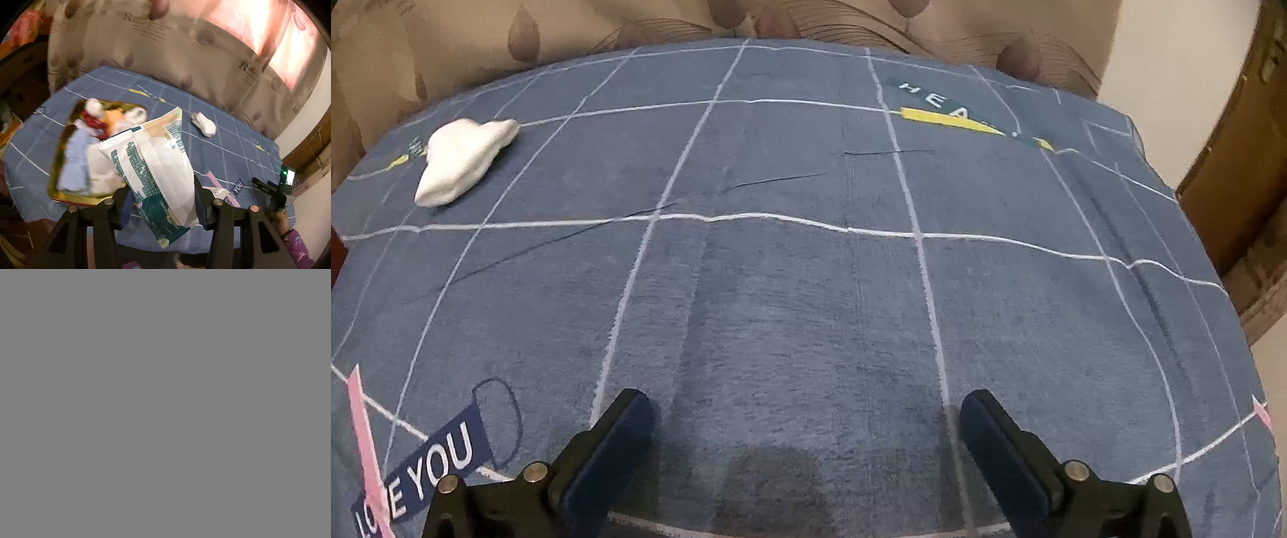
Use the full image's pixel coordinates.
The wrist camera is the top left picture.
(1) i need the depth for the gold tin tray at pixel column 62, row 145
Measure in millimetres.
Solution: I'd estimate 172 millimetres.
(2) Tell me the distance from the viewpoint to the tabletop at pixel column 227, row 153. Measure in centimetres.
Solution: Its depth is about 36.7 centimetres.
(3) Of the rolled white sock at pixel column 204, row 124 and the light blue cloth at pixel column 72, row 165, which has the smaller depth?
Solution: Looks like the light blue cloth.
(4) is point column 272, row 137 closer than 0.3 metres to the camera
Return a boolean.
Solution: false
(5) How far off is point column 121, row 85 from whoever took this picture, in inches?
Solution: Its depth is about 16.6 inches.
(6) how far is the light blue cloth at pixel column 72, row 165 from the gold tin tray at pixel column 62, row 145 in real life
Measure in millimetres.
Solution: Looks like 44 millimetres.
